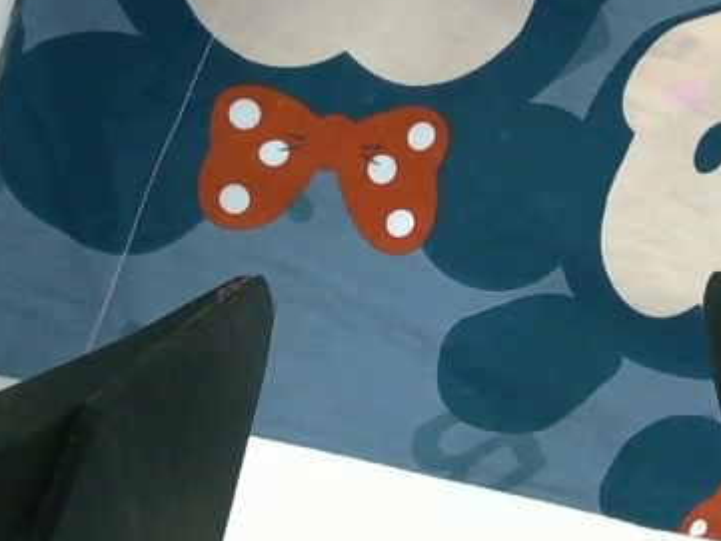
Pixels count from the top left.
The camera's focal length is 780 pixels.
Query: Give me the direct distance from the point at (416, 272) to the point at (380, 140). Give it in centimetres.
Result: Around 5.2 cm, point to point.
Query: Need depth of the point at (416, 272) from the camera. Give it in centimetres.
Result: Around 27.7 cm.
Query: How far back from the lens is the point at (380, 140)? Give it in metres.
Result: 0.251 m from the camera.
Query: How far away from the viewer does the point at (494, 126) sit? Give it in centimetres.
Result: I'd estimate 25.2 cm.
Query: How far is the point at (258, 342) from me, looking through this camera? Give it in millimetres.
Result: 150 mm, roughly.
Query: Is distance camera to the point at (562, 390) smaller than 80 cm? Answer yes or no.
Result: Yes.
